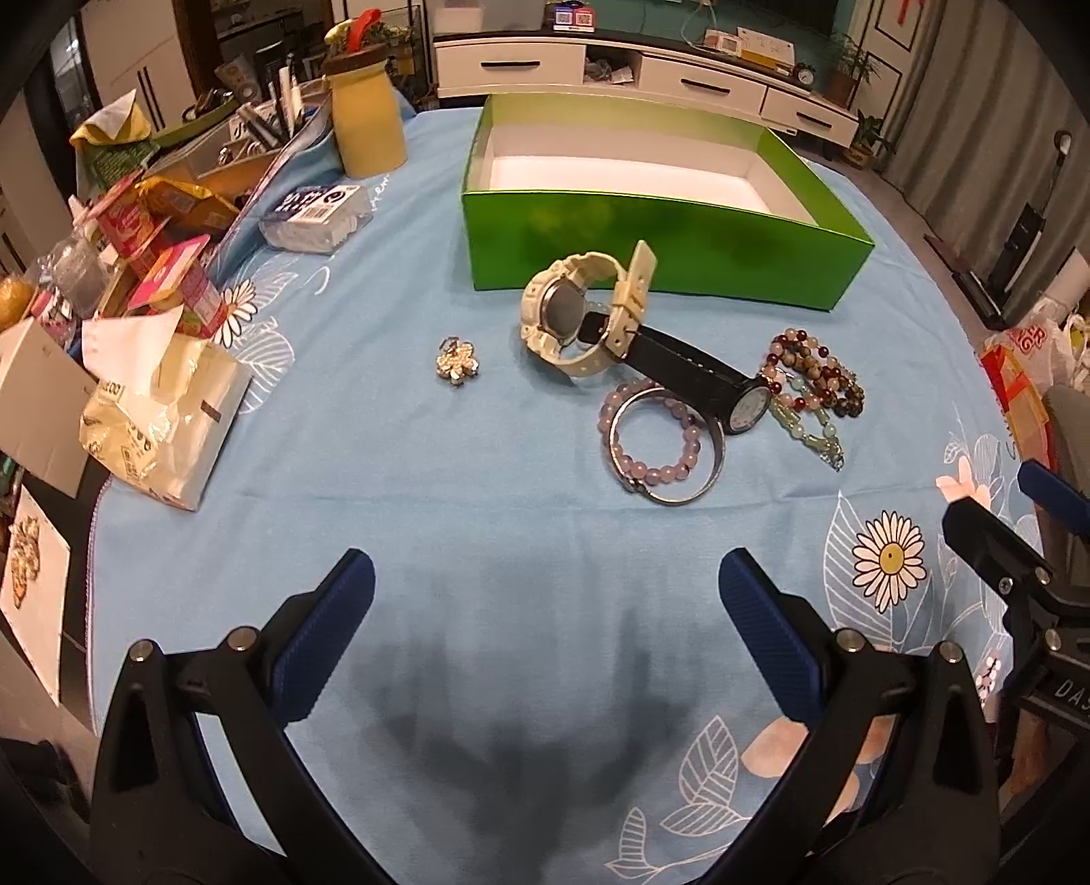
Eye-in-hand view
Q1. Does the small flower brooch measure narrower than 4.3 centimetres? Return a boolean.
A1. True

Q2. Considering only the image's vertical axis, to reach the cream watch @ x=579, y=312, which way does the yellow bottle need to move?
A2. down

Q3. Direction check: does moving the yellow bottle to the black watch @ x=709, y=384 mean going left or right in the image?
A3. right

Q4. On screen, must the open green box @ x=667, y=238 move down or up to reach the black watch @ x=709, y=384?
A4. down

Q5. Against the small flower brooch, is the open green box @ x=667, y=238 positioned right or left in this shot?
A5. right

